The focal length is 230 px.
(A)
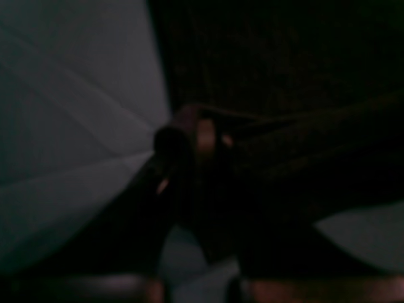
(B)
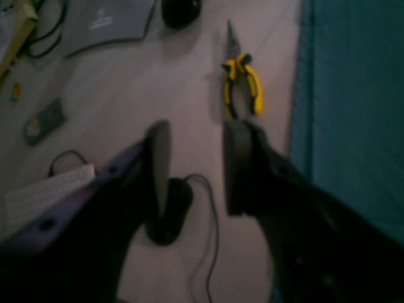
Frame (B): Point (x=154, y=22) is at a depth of 46cm.
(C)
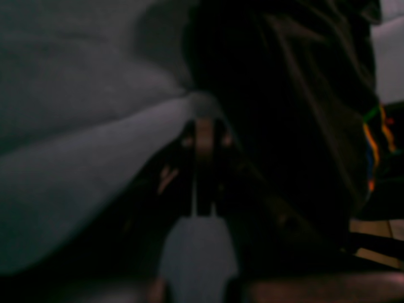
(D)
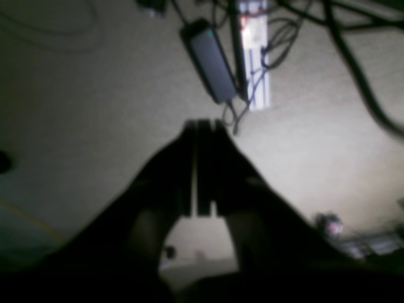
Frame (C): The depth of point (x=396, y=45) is 40cm.
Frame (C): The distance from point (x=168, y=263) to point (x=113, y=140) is 7cm.
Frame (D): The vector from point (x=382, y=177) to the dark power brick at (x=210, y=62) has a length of 96cm.
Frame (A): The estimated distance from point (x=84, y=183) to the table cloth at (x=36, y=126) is 5cm.
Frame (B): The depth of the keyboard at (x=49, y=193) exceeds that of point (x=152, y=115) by 7cm.
